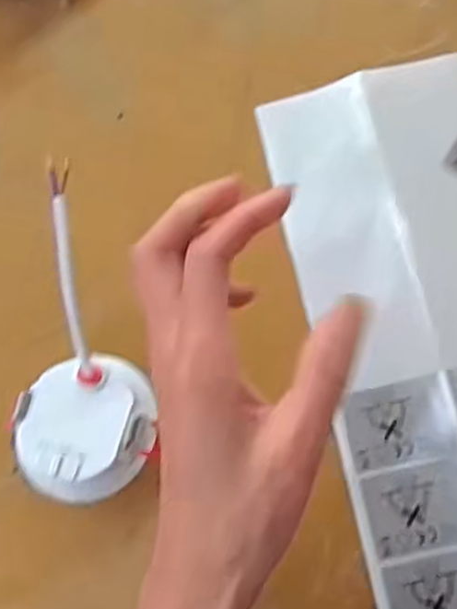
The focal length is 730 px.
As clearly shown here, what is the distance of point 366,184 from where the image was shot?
15.53 inches

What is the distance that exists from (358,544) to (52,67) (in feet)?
1.066

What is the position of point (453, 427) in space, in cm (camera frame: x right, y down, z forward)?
(11.5, 6.1, 37.5)

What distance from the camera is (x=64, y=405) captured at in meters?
0.392

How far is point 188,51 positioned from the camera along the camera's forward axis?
0.433 meters

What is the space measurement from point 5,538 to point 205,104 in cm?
26.4

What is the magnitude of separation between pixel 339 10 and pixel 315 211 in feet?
0.414

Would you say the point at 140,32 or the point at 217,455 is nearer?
the point at 217,455

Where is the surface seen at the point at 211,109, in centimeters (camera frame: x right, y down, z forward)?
(-1.0, -11.7, 42.9)

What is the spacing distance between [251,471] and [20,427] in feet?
0.595

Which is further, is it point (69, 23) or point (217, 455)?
point (69, 23)

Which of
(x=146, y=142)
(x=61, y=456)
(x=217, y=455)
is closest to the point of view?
(x=217, y=455)

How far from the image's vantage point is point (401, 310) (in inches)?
15.31

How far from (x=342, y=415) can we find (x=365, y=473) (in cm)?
3.0

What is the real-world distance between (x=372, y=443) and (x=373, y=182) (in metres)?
0.138

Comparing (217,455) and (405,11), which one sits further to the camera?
(405,11)

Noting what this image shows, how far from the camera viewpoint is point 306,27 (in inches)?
16.56

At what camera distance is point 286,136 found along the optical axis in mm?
406

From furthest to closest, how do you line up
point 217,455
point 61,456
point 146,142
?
point 146,142 > point 61,456 > point 217,455

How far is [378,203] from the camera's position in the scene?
15.48 inches

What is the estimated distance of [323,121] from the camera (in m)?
0.400

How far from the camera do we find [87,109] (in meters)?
0.440

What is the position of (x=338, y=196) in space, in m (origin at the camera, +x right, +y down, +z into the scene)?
(0.061, -0.060, 0.399)
